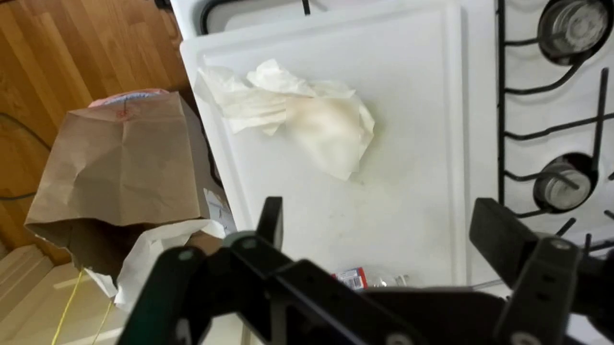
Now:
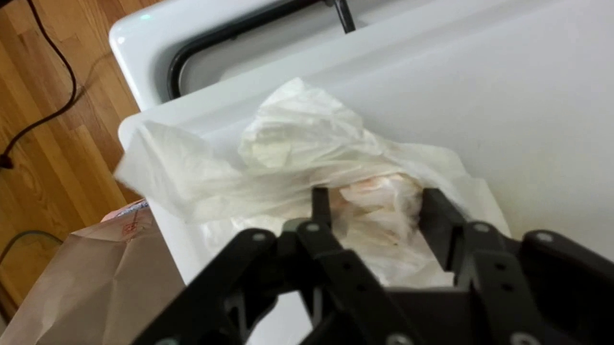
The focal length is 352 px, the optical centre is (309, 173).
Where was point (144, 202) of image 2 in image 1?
[128, 95]
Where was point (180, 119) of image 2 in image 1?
[212, 44]
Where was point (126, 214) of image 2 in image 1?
[114, 103]
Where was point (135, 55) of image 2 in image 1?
[182, 0]
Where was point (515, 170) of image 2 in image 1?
[372, 97]
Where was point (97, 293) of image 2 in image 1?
[111, 152]
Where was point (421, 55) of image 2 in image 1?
[336, 32]
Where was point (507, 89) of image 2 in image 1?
[373, 56]
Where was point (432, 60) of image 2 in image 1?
[341, 36]
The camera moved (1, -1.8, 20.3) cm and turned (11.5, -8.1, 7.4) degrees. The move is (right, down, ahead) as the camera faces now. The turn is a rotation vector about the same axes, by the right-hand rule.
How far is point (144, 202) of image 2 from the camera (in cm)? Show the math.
Match in image 1: (128, 95)
Lens distortion: small
With the camera's turn undone = (128, 95) rotated by (-11.5, 8.1, -7.4) degrees = (186, 188)
Shift in x = 186 - 144 = 42 px
Pixels from centre = 186 - 309 = -123 px
Depth = (focal length * move right - pixels from centre * move ahead) / shift = (352 * 1 - (-123) * 20.3) / 42 = (352 - (-2496.9)) / 42 = 2848.9 / 42 = 67.8 cm
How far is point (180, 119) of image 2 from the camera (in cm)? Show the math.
Match in image 1: (212, 44)
Lens distortion: small
With the camera's turn undone = (212, 44) rotated by (-11.5, 8.1, -7.4) degrees = (257, 131)
Shift in x = 257 - 180 = 77 px
Pixels from centre = 257 - 309 = -52 px
Depth = (focal length * move right - pixels from centre * move ahead) / shift = (352 * 1 - (-52) * 20.3) / 77 = (352 - (-1055.6)) / 77 = 1407.6 / 77 = 18.3 cm
